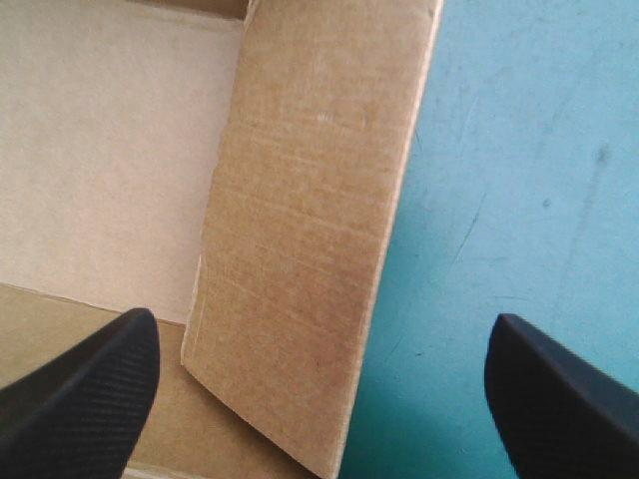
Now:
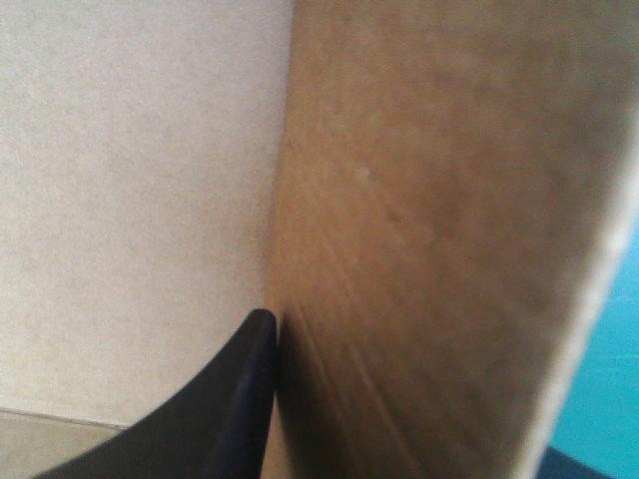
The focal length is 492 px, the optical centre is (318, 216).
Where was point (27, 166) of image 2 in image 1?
[181, 157]
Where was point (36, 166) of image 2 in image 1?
[186, 157]
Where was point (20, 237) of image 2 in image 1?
[166, 196]
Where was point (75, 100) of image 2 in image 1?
[214, 125]
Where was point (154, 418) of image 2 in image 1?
on the gripper
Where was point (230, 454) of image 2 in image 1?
on the gripper
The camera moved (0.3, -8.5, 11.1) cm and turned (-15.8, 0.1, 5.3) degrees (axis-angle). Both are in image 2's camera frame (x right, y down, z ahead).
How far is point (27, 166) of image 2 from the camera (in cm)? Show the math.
Match in image 1: (181, 157)
Lens distortion: small
Without the rotation = (181, 157) rotated by (15.8, -0.1, -5.3) degrees = (158, 25)
Disparity in y = 25 - 166 = -141 px
Pixels from centre = 25 - 216 = -191 px
Depth = (focal length * move down - pixels from centre * move ahead) / disparity = (492 * (-8.5) - (-191) * 11.1) / (-141) = (-4182 - (-2120.1)) / (-141) = -2061.9 / (-141) = 14.6 cm
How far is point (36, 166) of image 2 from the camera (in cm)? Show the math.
Match in image 1: (186, 157)
Lens distortion: small
Without the rotation = (186, 157) rotated by (15.8, -0.1, -5.3) degrees = (164, 25)
Disparity in y = 25 - 166 = -141 px
Pixels from centre = 25 - 216 = -191 px
Depth = (focal length * move down - pixels from centre * move ahead) / disparity = (492 * (-8.5) - (-191) * 11.1) / (-141) = (-4182 - (-2120.1)) / (-141) = -2061.9 / (-141) = 14.6 cm
